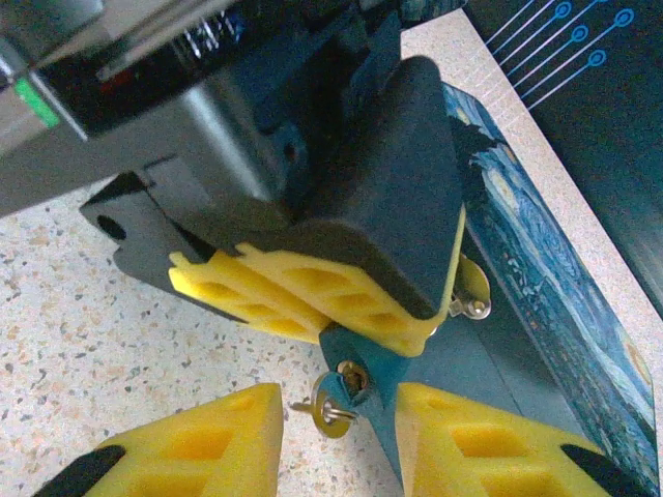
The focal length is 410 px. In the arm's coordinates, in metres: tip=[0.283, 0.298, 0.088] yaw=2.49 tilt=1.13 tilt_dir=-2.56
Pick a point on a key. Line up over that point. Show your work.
Key: pixel (334, 407)
Where the gripper would land: (337, 403)
Gap right in the picture ≈ 0.000 m
Gap up in the picture ≈ 0.000 m
Picture right, in the arm's axes = (cos(yaw), sin(yaw)) = (cos(2.49), sin(2.49)) = (-0.795, 0.606)
Picture up, in the arm's axes = (-sin(yaw), cos(yaw)) = (-0.606, -0.795)
Move = gap right × picture right + gap up × picture up = 0.000 × (-0.795, 0.606) + 0.000 × (-0.606, -0.795) = (0.000, 0.000) m
Goal = tip + move = (0.283, 0.298) + (0.000, 0.000) = (0.283, 0.298) m
Length of the move = √(0.000² + 0.000²) = 0.000 m
Already lined up (within 0.02 m)? 0.000 < 0.02, so yes
